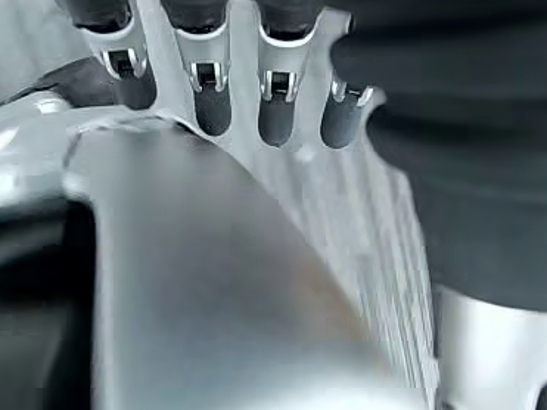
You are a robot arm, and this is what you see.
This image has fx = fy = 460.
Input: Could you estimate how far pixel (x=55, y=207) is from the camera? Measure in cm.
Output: 15.1 cm
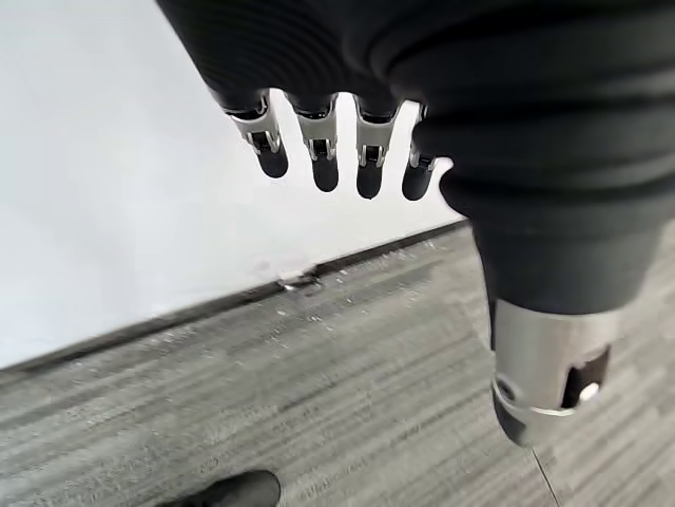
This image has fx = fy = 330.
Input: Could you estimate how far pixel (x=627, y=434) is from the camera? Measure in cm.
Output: 60.7 cm
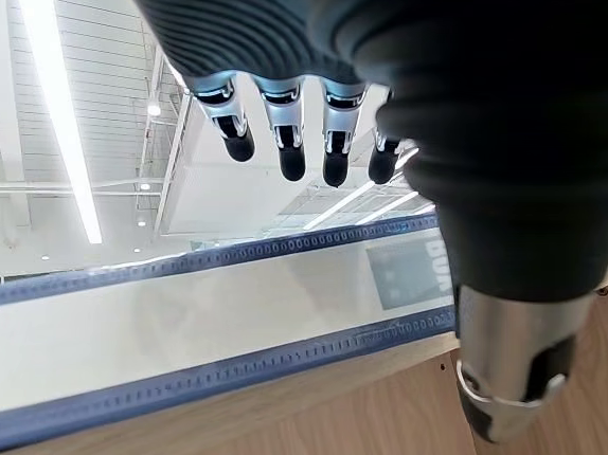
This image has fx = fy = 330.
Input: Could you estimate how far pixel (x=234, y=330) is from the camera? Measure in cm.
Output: 9.5 cm
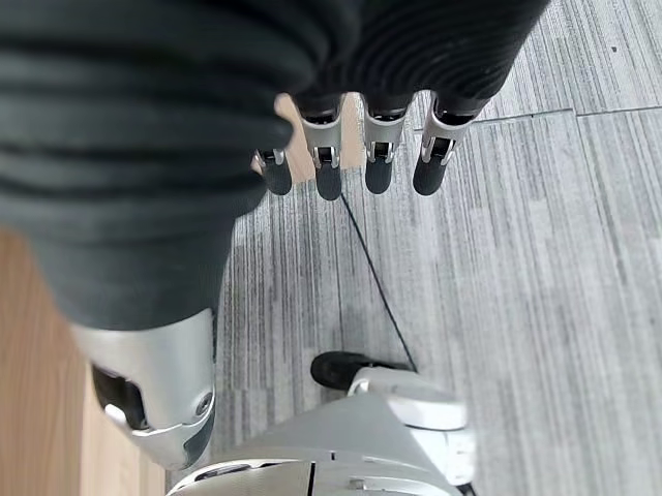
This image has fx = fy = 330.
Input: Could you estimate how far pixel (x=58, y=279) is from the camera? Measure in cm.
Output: 5.8 cm
